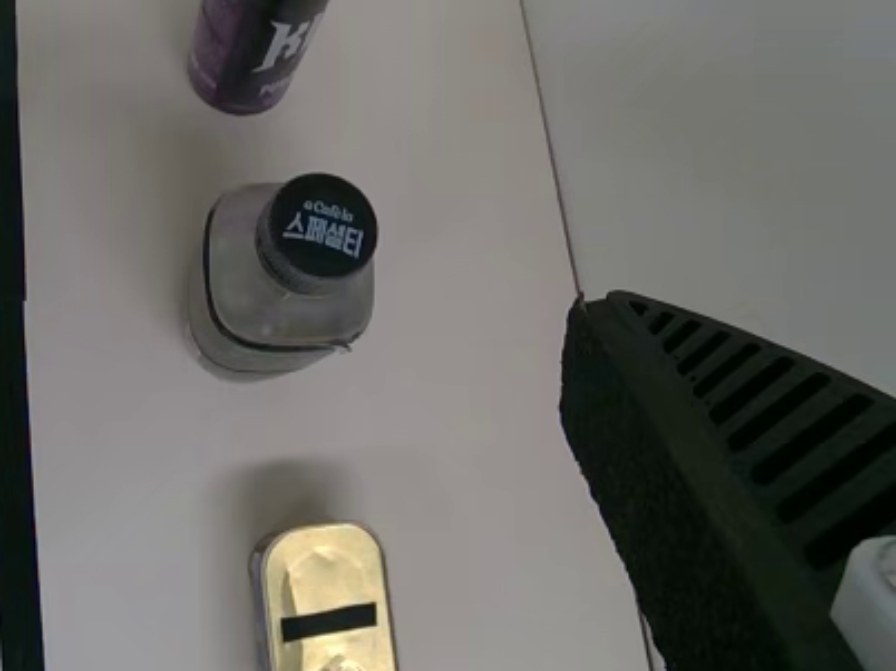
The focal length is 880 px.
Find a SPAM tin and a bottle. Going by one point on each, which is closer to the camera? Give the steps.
SPAM tin: pixel (330, 654), depth: about 37.5 cm
Bottle: pixel (246, 315), depth: about 32.4 cm
Depths: 32.4 < 37.5
Answer: bottle
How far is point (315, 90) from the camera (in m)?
0.497
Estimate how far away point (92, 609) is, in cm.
39.5
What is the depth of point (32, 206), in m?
0.437
